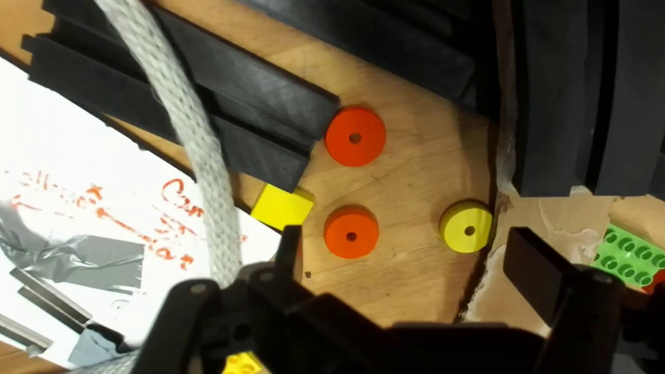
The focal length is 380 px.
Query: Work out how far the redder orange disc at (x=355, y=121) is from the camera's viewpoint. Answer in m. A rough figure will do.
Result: 0.22 m
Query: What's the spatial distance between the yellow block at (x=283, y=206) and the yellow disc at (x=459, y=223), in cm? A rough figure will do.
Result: 12 cm
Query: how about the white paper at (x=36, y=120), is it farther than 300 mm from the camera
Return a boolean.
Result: False
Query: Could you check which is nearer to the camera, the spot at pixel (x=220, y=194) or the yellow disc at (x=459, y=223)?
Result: The spot at pixel (x=220, y=194)
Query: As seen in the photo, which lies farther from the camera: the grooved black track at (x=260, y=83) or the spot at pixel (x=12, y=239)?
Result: The spot at pixel (x=12, y=239)
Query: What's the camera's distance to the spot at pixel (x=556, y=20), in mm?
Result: 170 mm
